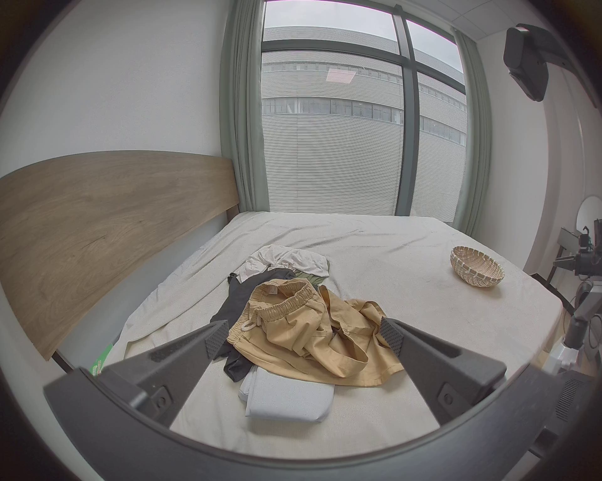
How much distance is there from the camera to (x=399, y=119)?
1.202 m

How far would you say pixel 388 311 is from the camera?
0.417 m

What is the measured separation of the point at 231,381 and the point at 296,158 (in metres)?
1.512

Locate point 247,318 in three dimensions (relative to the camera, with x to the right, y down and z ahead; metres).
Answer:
(-0.119, 0.175, 0.334)

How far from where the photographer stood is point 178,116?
59.8 cm

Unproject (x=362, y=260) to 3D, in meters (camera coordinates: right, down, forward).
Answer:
(0.269, 0.084, 0.673)

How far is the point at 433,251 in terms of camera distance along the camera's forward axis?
73.1cm

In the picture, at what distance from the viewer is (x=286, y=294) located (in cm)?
38.1

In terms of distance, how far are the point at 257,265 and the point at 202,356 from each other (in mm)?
501

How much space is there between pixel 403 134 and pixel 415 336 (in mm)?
1877

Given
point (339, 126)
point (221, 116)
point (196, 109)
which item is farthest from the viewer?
point (339, 126)

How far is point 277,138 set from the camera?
4.229 feet

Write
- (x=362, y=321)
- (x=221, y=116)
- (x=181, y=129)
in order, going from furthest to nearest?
(x=221, y=116)
(x=181, y=129)
(x=362, y=321)

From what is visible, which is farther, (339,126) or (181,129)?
(339,126)

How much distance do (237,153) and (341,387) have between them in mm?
1489

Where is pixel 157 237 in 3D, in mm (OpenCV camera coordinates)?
(-549, -13, 500)

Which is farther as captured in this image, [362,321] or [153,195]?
[153,195]

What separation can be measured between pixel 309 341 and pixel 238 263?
1.513ft

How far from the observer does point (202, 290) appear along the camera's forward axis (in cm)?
47.4

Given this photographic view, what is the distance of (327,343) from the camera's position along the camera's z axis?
1.003 feet

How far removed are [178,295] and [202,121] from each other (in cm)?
108.6

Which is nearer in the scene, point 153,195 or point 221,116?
point 153,195

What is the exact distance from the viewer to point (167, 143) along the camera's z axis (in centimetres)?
56.3
